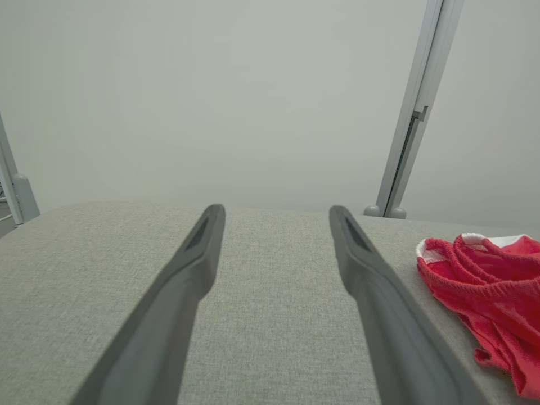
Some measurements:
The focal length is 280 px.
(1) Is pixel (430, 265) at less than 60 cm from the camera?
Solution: Yes.
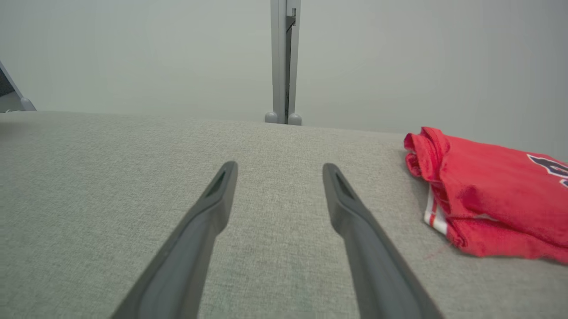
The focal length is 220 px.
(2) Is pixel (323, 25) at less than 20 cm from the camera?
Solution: No.
